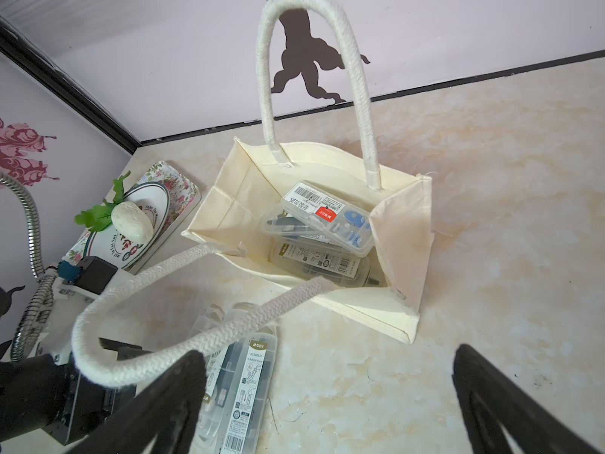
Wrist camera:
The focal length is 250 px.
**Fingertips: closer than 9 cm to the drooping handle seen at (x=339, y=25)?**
No.

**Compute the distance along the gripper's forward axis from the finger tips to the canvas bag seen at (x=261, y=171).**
25.4 cm.

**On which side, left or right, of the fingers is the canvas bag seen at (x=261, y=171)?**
Left.

